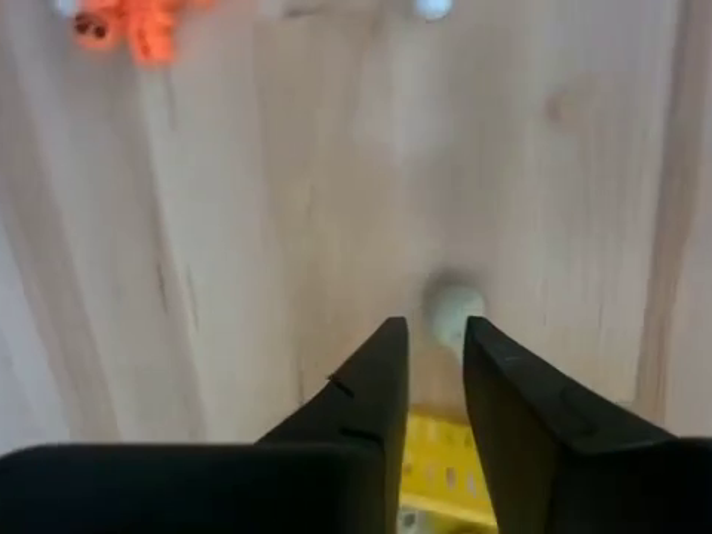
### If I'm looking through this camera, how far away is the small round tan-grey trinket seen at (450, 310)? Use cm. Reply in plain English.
In camera coordinates, the small round tan-grey trinket seen at (450, 310) has a depth of 17.8 centimeters.

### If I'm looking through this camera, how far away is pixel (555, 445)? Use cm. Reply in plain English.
In camera coordinates, pixel (555, 445) has a depth of 5.9 centimeters.

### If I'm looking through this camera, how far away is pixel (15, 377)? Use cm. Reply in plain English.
In camera coordinates, pixel (15, 377) has a depth of 23.2 centimeters.

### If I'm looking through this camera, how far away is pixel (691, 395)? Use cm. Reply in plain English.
In camera coordinates, pixel (691, 395) has a depth of 17.0 centimeters.

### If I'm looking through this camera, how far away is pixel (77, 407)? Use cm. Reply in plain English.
In camera coordinates, pixel (77, 407) has a depth of 23.0 centimeters.

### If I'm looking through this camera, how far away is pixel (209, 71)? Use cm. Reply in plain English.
In camera coordinates, pixel (209, 71) has a depth of 16.9 centimeters.

